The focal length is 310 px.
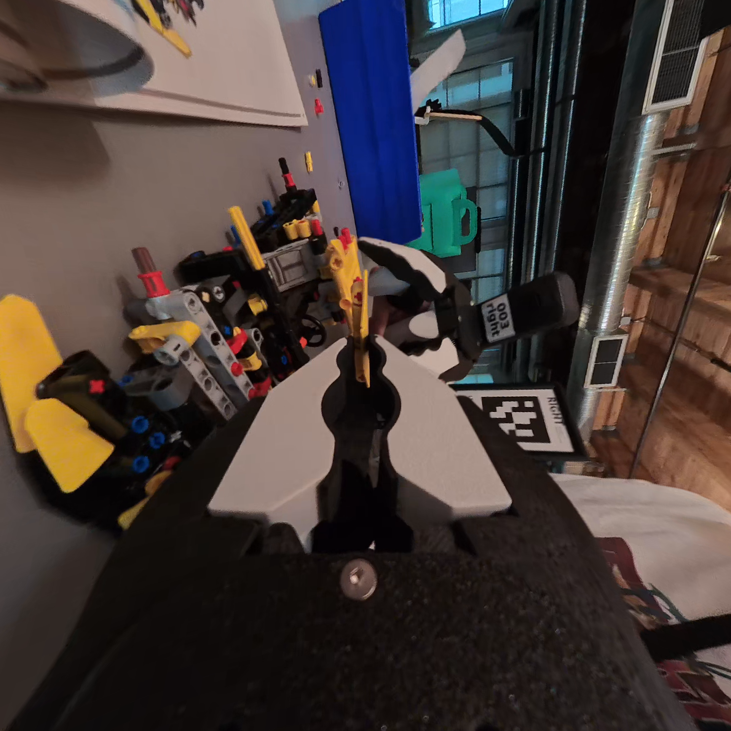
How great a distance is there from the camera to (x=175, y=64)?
13.8 centimetres

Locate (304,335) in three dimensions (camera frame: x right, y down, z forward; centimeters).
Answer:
(-3.6, -1.8, 18.2)

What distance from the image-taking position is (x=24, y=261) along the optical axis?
0.08 m

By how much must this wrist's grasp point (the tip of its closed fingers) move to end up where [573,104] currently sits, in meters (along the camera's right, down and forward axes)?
(2.859, -3.571, 4.054)

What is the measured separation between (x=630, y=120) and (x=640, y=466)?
4011mm

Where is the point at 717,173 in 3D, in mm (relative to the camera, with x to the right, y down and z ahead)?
(3190, -1744, 2779)

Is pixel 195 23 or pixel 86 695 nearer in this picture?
pixel 86 695

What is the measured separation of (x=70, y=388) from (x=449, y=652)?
98 millimetres

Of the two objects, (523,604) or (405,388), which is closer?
(523,604)

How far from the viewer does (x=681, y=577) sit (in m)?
0.26

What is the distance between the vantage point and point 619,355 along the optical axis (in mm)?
3474

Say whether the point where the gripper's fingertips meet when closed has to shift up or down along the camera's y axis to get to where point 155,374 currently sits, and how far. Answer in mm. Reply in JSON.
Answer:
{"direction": "down", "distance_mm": 17}

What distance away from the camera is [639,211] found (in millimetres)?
2898

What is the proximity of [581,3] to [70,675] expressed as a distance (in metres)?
6.35

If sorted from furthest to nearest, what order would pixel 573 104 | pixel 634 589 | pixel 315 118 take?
pixel 573 104
pixel 315 118
pixel 634 589

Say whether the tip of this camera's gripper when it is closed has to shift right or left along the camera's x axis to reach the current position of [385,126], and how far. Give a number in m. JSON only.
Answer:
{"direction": "right", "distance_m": 0.027}

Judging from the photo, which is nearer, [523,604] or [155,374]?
[523,604]

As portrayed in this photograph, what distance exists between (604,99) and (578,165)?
28.02 inches

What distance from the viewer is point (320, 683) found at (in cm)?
4.0

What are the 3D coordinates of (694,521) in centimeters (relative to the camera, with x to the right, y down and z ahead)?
(33.5, 15.9, 31.2)

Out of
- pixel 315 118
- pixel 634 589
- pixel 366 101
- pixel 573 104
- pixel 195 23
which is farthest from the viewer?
pixel 573 104

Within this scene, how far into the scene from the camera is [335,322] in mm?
218

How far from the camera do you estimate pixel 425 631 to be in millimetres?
44

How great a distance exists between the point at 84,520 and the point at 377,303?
0.24 meters

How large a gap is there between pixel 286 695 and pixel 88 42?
0.15 meters

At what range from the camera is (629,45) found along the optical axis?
257.0 cm

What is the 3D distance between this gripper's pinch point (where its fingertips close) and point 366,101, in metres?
0.41
